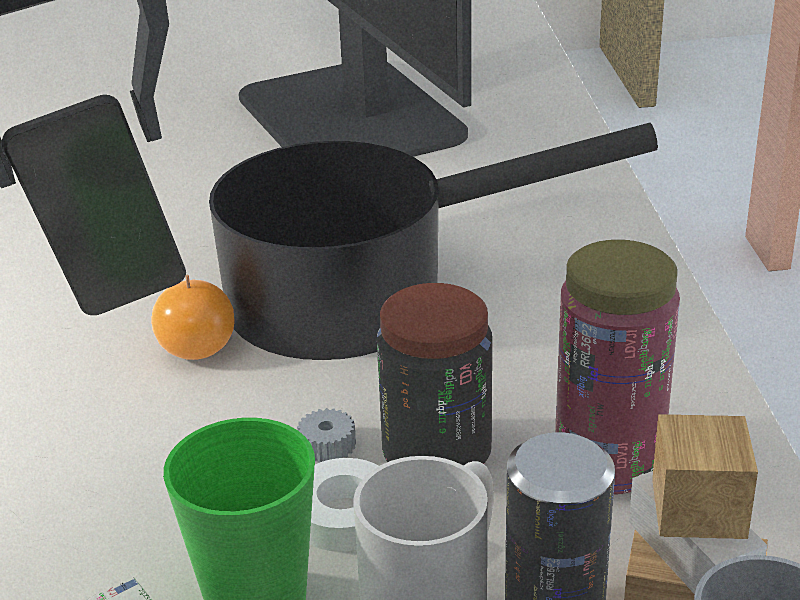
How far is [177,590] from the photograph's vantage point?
77.0 centimetres

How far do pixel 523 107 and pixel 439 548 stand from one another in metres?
0.746

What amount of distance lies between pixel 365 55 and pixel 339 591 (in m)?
0.631

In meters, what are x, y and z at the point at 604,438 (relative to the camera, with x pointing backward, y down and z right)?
(-0.798, 0.084, 0.124)

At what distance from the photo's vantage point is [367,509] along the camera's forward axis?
698mm

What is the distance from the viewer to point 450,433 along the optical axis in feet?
2.675

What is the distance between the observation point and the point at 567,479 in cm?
63.8

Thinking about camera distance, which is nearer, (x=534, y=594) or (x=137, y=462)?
(x=534, y=594)

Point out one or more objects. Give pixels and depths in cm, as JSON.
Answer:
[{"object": "mug", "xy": [423, 514], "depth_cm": 72.3}, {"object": "phone", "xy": [95, 203], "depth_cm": 76.6}]

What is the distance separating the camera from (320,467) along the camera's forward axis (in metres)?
0.830

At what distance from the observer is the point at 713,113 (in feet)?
10.381

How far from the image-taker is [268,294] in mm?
940

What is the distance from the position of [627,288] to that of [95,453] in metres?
0.372

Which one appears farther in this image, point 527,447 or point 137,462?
point 137,462

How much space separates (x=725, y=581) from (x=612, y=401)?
15.8cm

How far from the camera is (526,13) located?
1536 millimetres

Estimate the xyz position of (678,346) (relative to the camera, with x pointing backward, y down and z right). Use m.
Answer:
(-0.961, 0.034, 0.203)

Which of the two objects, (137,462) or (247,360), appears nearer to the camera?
(137,462)
